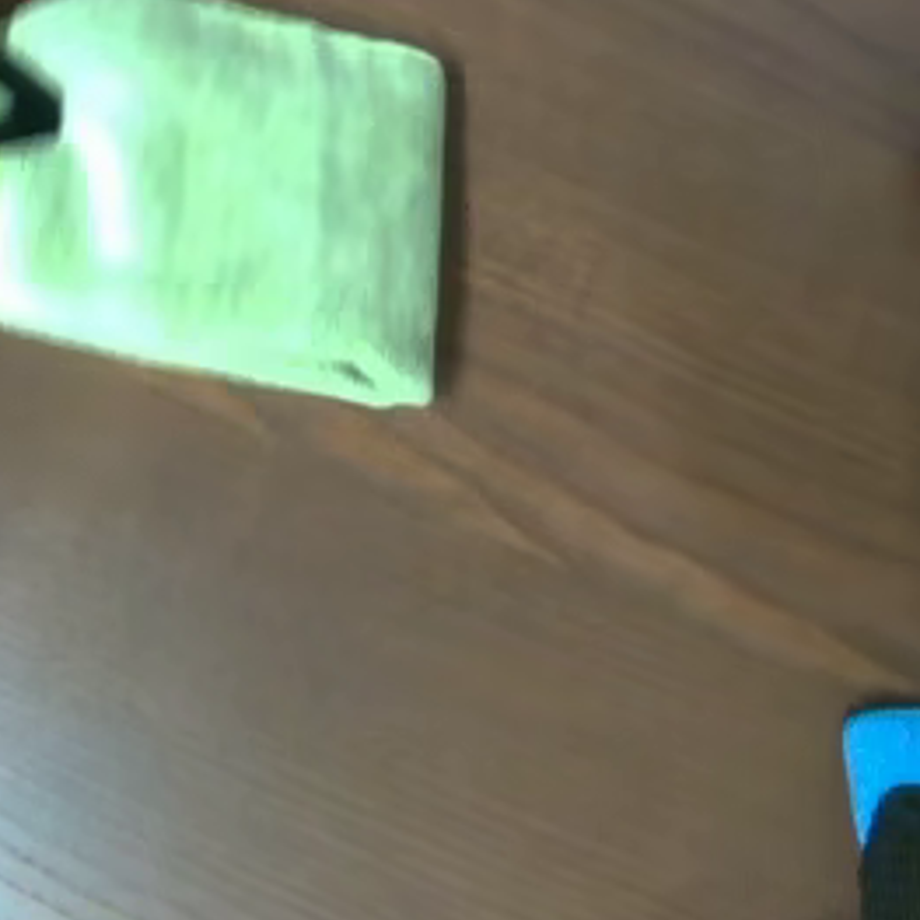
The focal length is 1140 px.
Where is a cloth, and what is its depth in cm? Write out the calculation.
Pixel: (215, 225)
Edges: (181, 365), (250, 8)
Span in the image = √((250 - 181)² + (365 - 8)²) = 364 px
True span ≈ 12.6 cm
Depth = focal length · true span / span in the image = 1140 · 12.6 / 364 = 39.5 cm
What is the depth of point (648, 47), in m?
0.415
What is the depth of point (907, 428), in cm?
39.7
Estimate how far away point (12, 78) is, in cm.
32.8
